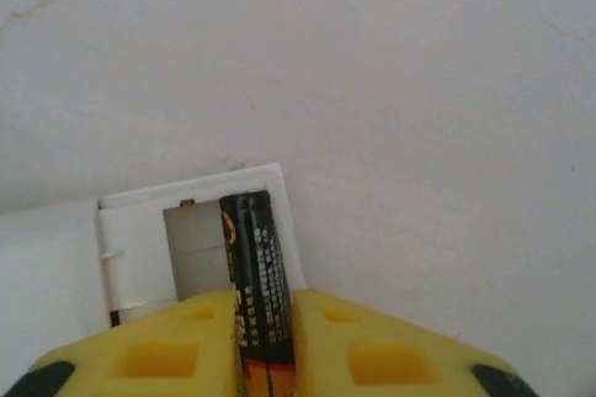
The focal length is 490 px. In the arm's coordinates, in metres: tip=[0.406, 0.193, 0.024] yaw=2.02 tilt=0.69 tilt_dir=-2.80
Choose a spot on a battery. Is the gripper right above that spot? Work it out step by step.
Battery: at (264, 327)
Where the gripper would land: (270, 312)
Error right in the image ≈ -0.002 m
Error up in the image ≈ -0.001 m
Image right, in the arm's axes = (cos(yaw), sin(yaw)) = (cos(2.02), sin(2.02)) = (-0.434, 0.901)
Image up, in the arm's axes = (-sin(yaw), cos(yaw)) = (-0.901, -0.434)
Move = error right · image right + error up · image up = -0.002 · (-0.434, 0.901) + (-0.001) · (-0.901, -0.434) = (0.002, -0.001) m
Target = tip + move = (0.406, 0.193) + (0.002, -0.001) = (0.408, 0.192) m
Distance to move = √(0.002² + (-0.001)²) = 0.002 m
Lined up (within 0.02 m)? 0.002 < 0.02, so yes
